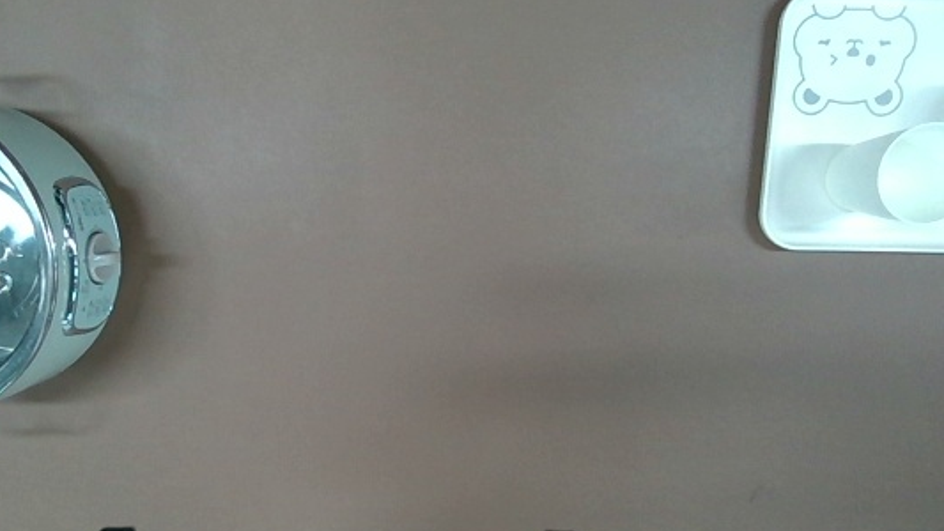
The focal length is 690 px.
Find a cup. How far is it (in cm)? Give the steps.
Pixel: (886, 176)
Endpoints: (884, 137), (884, 216)
Span in pixels = 216 - 137 = 79 px
True span ~ 6.3 cm
Distance from the camera = focal length * true span / span in pixels = 690 * 6.3 / 79 = 55.0 cm
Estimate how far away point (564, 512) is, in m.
0.649
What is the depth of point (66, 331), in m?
0.521
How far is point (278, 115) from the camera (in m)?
0.596
